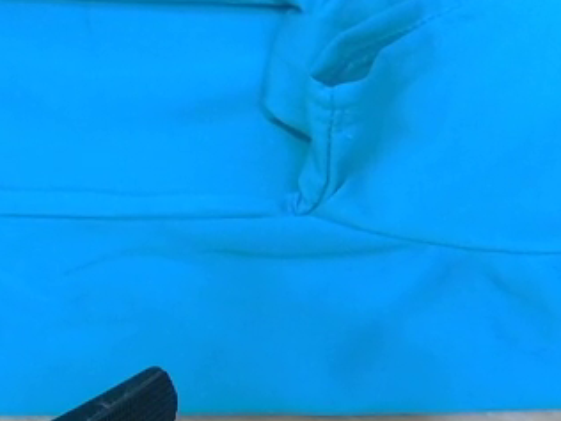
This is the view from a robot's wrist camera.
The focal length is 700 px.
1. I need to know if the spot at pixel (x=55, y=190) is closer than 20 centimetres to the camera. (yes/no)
No.
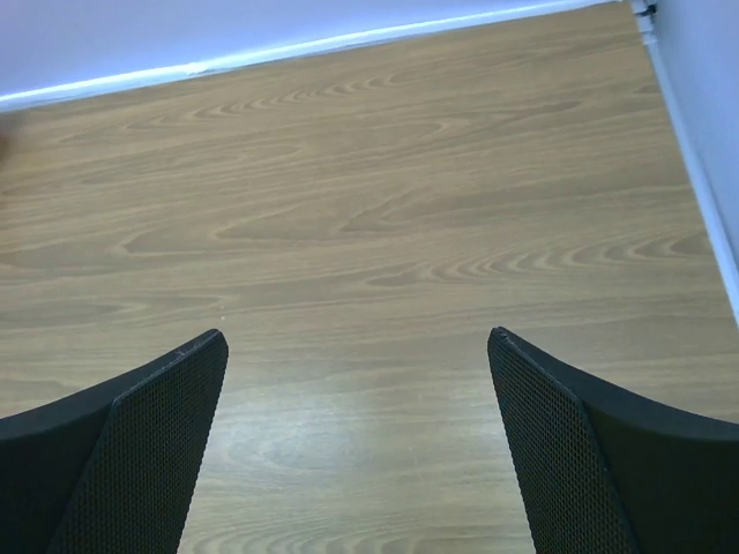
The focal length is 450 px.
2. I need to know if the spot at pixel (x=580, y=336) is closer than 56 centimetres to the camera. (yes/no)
Yes.
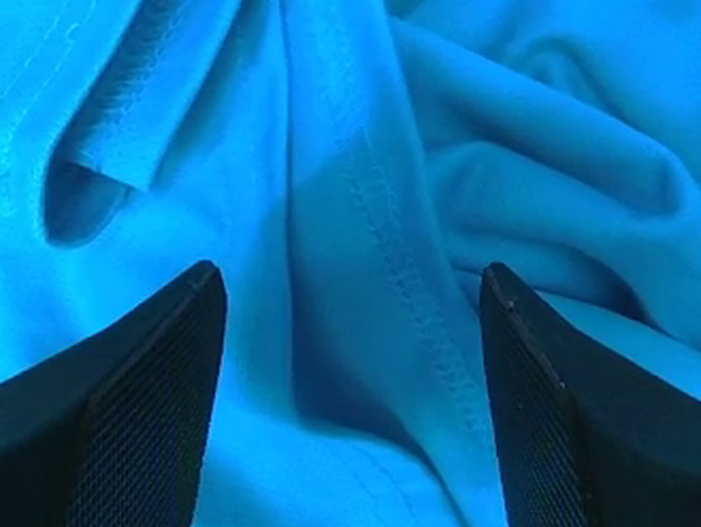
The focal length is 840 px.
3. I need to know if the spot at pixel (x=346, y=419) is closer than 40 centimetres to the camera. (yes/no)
Yes.
